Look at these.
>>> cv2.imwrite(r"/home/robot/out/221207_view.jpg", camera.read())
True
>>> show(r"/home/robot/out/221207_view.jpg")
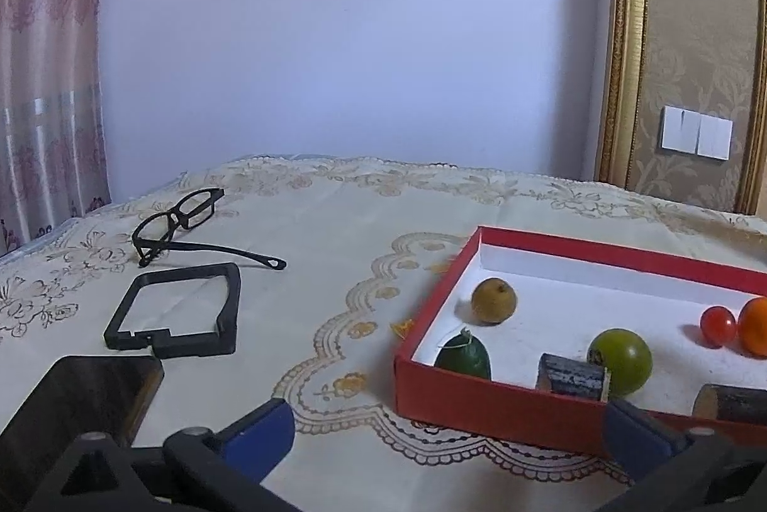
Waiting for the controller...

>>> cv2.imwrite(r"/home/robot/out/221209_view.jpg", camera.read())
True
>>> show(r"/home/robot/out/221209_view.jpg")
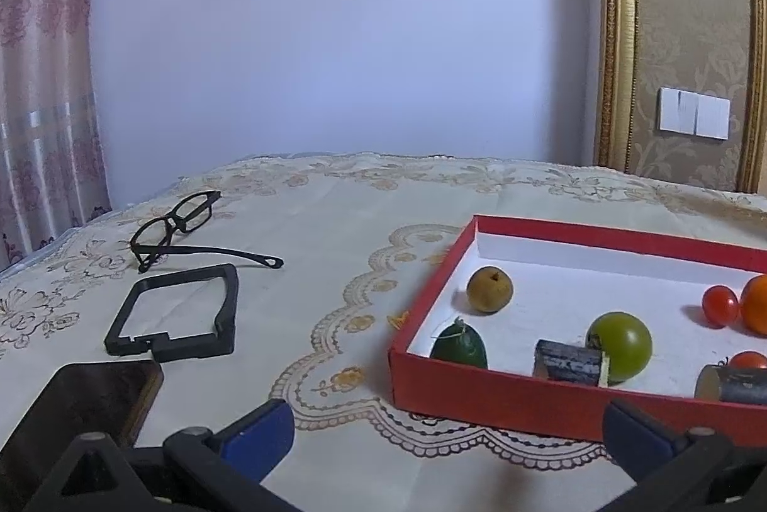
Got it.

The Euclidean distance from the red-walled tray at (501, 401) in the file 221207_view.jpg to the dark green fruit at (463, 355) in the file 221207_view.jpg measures 2.8cm.
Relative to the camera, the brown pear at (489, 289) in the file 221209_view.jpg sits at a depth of 28.0cm.
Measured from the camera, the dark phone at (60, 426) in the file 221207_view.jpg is 16.1cm away.
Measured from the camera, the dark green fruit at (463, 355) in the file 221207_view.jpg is 20.7cm away.
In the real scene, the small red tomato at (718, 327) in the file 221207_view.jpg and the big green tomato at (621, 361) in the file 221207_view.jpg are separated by 10.9cm, point to point.
